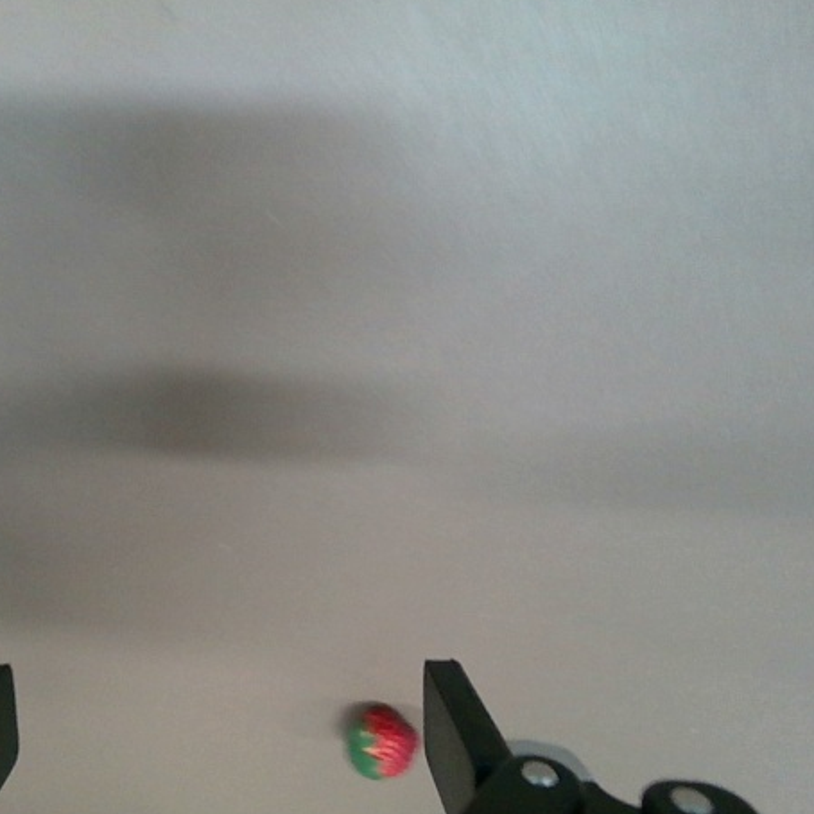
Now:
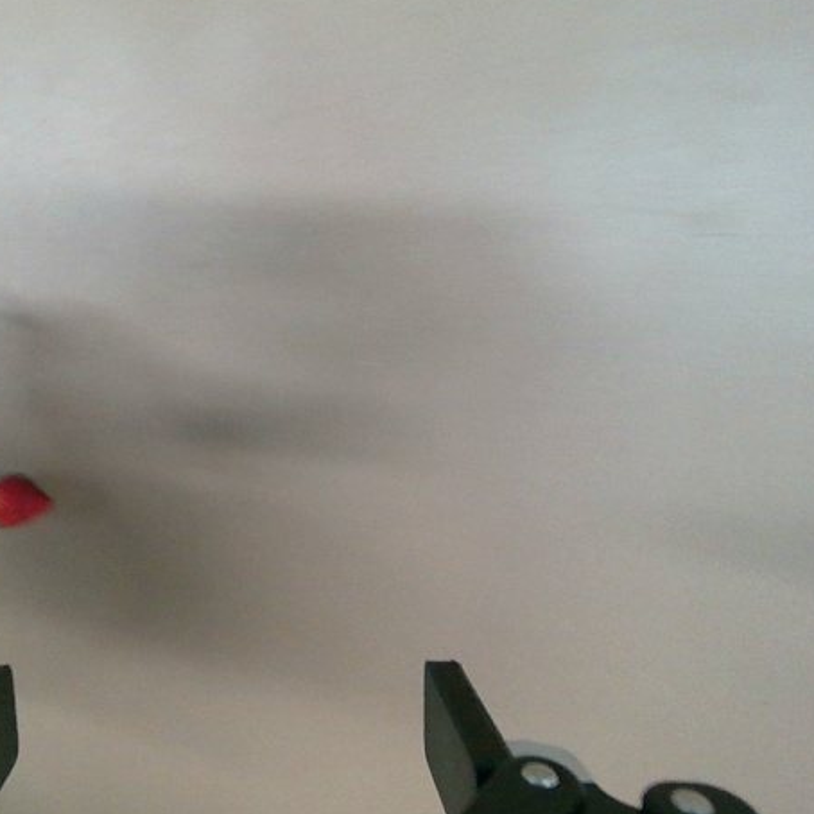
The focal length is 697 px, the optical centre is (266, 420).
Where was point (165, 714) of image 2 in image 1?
out of view
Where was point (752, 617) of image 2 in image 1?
[286, 462]
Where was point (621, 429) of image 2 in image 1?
[111, 265]
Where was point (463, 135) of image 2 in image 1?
out of view
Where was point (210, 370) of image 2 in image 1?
out of view
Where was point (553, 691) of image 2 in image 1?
[122, 569]
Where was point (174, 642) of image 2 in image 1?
out of view
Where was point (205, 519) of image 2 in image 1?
out of view
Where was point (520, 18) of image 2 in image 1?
out of view
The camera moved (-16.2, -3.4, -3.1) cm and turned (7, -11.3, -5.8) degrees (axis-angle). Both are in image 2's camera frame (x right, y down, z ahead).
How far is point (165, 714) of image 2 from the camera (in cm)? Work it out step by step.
Same point in image 1: out of view, so can't triangulate
Estimated depth: about 45.4 cm
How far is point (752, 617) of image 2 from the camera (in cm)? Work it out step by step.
Same point in image 1: (286, 462)
Lens distortion: small
With the camera's turn undone = (286, 462) rotated by (-7, 11.3, 5.8) degrees = (418, 560)
Parallax in x = 418 - 752 = -334 px
Pixels from centre = 418 - 266 = 152 px
Depth = (focal length * move right - pixels from centre * move ahead) / parallax = (697 * (-16.2) - 152 * (-3.1)) / (-334) = (-11291.4 - (-471.2)) / (-334) = -10820.2 / (-334) = 32.4 cm
